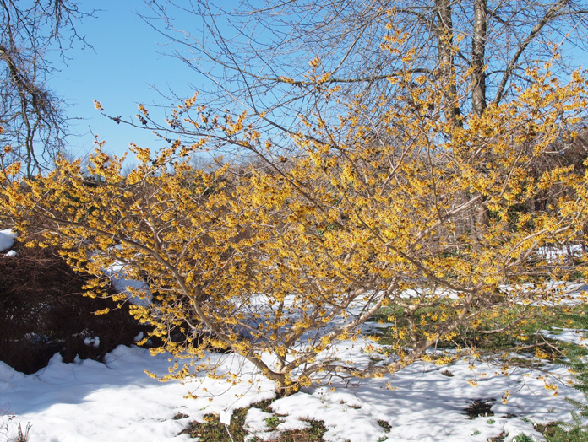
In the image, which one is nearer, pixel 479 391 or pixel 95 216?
pixel 95 216

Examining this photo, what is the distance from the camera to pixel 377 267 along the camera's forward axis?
3.23 m

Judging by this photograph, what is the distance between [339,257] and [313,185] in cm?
71

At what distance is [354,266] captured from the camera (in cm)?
352

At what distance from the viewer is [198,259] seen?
3974 mm

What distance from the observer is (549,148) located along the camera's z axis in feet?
26.2

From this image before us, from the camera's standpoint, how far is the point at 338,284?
3.50 meters

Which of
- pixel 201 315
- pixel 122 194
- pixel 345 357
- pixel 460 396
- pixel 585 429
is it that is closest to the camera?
pixel 585 429

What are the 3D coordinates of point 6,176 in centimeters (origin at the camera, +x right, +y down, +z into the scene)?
(-185, -28, 282)

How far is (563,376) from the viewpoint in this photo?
438cm

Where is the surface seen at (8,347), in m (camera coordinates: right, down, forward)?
(-3.41, 1.51, 5.23)

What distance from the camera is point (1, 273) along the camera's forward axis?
16.8 ft

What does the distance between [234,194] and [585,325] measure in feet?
10.4

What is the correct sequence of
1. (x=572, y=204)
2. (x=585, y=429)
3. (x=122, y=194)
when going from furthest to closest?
(x=122, y=194)
(x=572, y=204)
(x=585, y=429)

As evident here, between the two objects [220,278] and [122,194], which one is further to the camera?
[220,278]

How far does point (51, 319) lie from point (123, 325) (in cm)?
90

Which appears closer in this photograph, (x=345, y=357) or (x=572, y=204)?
(x=572, y=204)

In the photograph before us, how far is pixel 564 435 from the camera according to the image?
1932mm

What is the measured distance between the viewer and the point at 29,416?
13.7 ft

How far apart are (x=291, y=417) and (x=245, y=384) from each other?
3.68ft

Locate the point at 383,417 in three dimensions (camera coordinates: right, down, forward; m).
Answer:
(0.85, 1.86, 4.09)

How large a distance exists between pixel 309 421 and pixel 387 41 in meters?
3.29

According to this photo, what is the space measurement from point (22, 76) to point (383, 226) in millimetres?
6028
